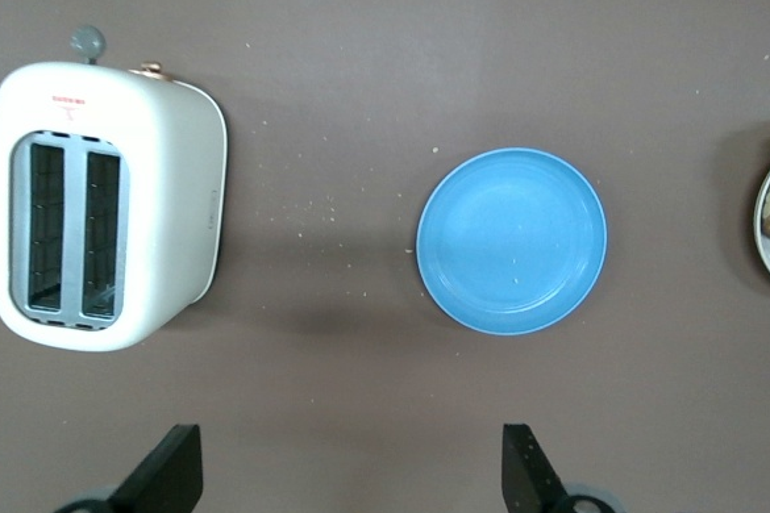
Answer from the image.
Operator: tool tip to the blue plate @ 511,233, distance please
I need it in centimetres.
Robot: 41.4 centimetres.
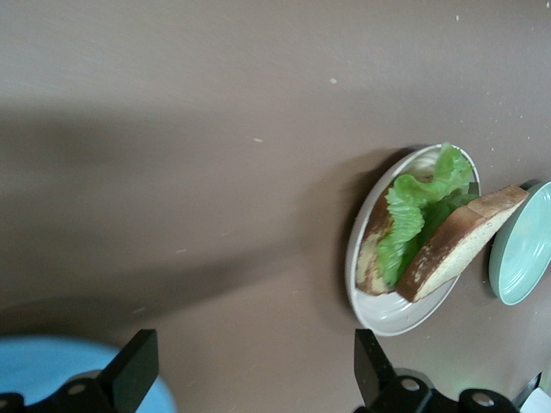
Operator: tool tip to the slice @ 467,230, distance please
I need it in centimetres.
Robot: 18.1 centimetres.
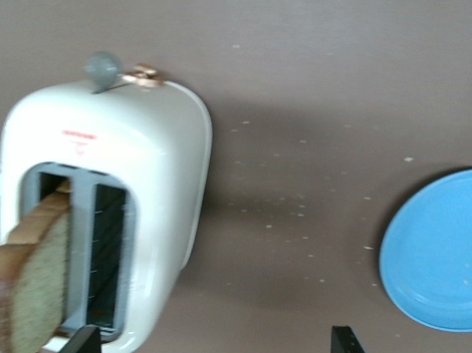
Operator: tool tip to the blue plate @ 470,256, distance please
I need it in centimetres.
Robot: 38.6 centimetres.
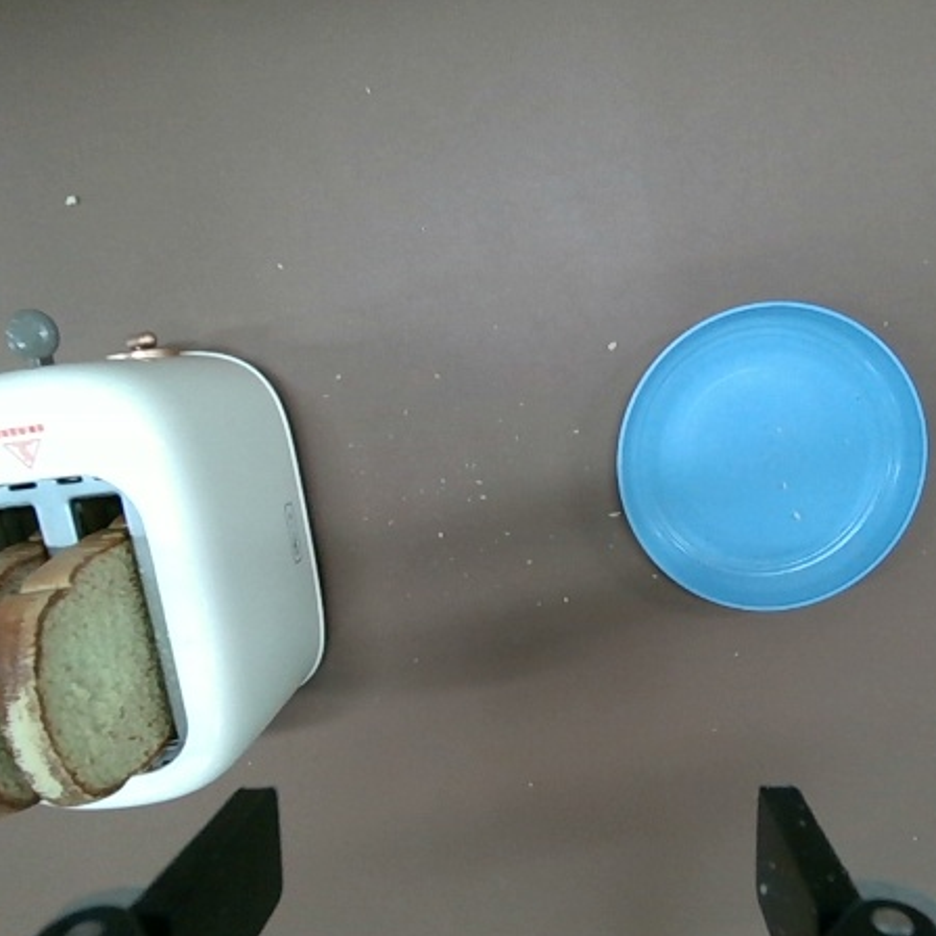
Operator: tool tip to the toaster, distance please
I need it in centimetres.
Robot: 29.3 centimetres.
